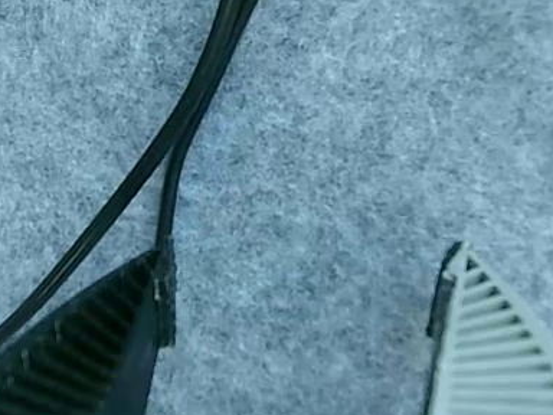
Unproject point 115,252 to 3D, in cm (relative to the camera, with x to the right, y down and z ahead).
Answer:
(-3.6, 1.0, 14.3)

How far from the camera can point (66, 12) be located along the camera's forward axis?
0.142 m

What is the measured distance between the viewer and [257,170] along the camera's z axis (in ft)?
0.448

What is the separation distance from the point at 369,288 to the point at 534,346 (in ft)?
0.130

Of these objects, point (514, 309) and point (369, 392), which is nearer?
point (514, 309)

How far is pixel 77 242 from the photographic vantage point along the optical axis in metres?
0.141

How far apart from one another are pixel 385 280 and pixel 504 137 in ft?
0.117

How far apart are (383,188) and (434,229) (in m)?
0.012

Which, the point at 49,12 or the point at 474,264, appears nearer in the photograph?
the point at 474,264

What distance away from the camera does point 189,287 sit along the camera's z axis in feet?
0.461

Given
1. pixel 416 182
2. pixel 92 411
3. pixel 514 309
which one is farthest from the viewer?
pixel 416 182

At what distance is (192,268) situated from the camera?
0.459ft

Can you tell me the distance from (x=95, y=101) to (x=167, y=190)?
2.7 centimetres

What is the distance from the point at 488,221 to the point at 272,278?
4.4 centimetres

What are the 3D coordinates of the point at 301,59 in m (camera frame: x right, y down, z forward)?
(0.005, -0.031, 0.134)

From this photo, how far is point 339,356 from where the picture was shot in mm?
136

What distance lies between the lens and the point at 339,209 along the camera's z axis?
13.4cm

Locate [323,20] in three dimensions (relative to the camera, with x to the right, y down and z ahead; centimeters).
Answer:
(1.0, -3.8, 13.3)

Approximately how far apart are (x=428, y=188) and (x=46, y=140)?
0.084 m

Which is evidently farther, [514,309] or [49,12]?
[49,12]

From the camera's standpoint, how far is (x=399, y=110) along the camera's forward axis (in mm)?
131

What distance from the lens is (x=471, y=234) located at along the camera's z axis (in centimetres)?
13.1

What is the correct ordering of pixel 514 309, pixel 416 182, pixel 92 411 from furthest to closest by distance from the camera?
1. pixel 416 182
2. pixel 514 309
3. pixel 92 411
